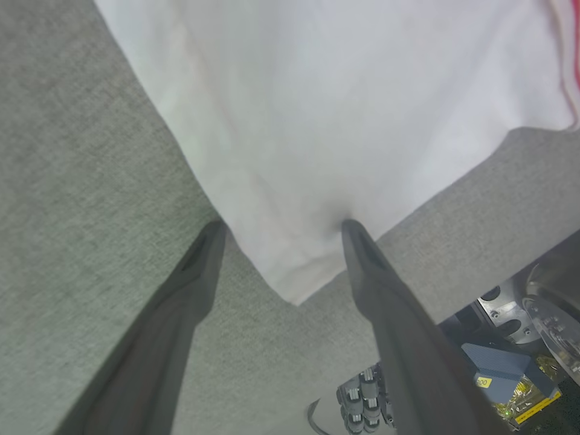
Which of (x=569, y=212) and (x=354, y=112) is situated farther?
(x=569, y=212)

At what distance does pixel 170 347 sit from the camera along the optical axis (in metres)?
0.068

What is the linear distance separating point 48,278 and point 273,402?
0.364 feet

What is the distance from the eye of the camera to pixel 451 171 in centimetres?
10.5

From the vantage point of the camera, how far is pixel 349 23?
3.19 inches

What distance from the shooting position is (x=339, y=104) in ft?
0.296

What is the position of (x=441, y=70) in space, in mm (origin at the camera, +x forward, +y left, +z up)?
(91, -49, 47)

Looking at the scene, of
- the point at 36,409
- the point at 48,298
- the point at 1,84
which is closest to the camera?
the point at 1,84

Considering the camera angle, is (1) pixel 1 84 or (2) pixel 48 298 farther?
(2) pixel 48 298

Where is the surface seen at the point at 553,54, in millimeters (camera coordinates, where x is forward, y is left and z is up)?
(89, -87, 54)

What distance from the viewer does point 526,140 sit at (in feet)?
0.336

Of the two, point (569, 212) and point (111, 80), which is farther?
point (569, 212)

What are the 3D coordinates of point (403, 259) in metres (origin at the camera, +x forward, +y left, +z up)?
(0.120, -0.047, -0.017)

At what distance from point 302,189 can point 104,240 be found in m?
0.070

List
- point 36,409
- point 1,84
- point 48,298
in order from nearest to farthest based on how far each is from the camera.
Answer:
1. point 1,84
2. point 48,298
3. point 36,409

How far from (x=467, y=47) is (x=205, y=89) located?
0.082 metres

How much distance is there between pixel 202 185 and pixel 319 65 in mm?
52

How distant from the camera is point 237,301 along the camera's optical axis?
0.384ft

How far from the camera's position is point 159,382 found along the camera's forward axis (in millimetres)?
62

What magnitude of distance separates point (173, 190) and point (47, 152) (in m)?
0.039

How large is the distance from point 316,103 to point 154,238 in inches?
2.79

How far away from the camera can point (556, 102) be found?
0.309ft

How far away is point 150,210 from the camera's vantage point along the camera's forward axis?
9.9 centimetres
